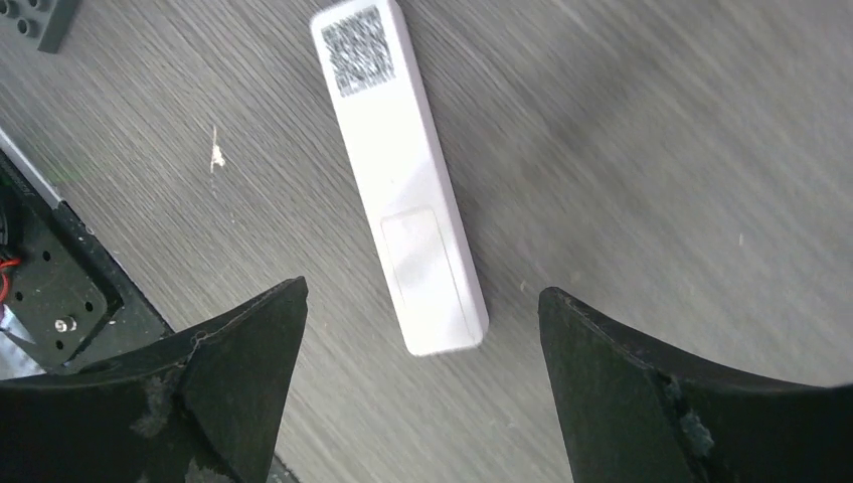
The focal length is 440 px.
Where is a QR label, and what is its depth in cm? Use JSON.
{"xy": [353, 37], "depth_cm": 17.1}
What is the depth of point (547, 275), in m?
0.189
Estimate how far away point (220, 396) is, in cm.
9.0
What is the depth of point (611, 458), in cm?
9.1
